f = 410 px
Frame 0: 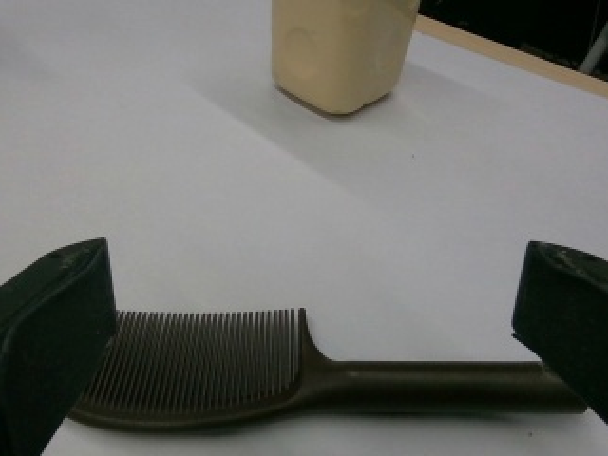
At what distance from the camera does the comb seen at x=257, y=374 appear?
About 163 millimeters.
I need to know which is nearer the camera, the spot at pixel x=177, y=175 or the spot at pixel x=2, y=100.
The spot at pixel x=177, y=175.
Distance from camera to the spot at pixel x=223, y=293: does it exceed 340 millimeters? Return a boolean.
False
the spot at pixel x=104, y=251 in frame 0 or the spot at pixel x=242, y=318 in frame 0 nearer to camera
The spot at pixel x=104, y=251 in frame 0.
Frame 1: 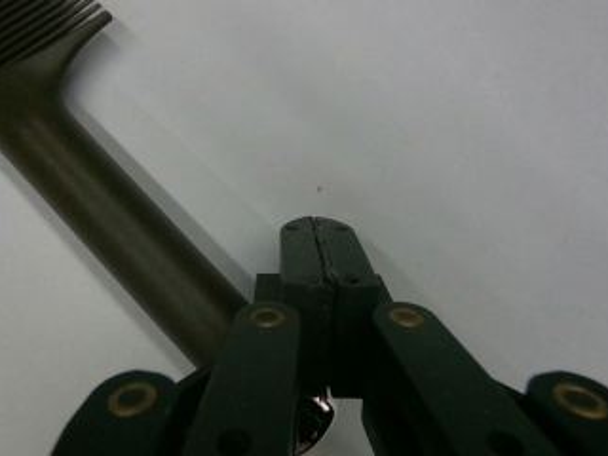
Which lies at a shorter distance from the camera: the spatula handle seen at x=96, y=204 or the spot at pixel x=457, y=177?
The spatula handle seen at x=96, y=204.
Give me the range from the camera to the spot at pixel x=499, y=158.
About 128 millimeters.
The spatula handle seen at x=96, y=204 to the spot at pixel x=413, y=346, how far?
About 66 millimeters.
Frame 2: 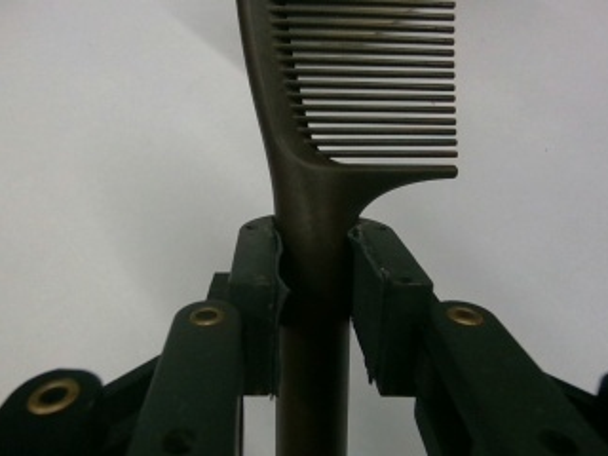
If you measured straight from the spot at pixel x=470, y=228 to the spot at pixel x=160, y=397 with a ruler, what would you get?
About 178 millimeters.
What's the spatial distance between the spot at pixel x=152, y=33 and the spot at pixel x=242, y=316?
About 246 millimeters.
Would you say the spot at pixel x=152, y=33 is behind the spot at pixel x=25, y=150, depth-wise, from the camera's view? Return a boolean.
True
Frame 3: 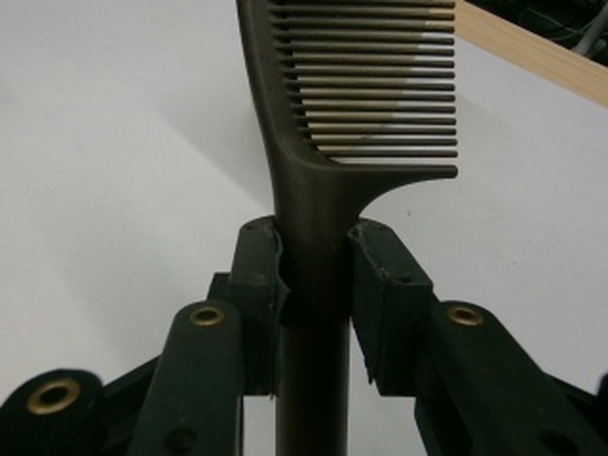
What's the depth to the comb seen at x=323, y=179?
About 92 millimeters.
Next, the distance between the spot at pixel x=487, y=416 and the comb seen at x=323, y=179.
About 56 millimeters.
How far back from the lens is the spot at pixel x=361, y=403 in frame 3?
About 189 millimeters.
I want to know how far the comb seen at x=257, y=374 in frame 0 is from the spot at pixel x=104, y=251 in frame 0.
About 100 millimeters.
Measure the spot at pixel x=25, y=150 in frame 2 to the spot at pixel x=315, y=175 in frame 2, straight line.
About 202 millimeters.
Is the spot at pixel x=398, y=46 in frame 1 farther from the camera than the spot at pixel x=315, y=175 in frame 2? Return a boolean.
True
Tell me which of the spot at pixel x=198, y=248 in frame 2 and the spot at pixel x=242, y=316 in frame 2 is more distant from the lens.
The spot at pixel x=198, y=248 in frame 2.
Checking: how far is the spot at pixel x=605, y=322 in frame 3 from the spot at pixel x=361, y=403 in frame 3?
About 136 millimeters.
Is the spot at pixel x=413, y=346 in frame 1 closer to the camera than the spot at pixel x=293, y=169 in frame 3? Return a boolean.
True
